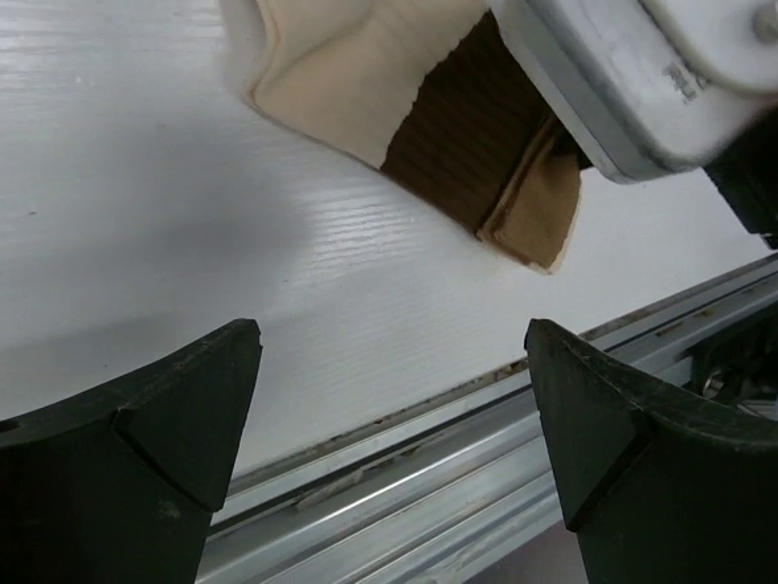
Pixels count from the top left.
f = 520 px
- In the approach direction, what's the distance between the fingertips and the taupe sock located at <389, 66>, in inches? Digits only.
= 4.2
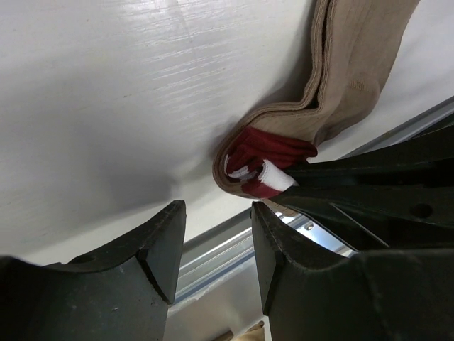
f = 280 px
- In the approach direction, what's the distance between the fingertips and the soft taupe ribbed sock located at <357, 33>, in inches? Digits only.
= 2.1
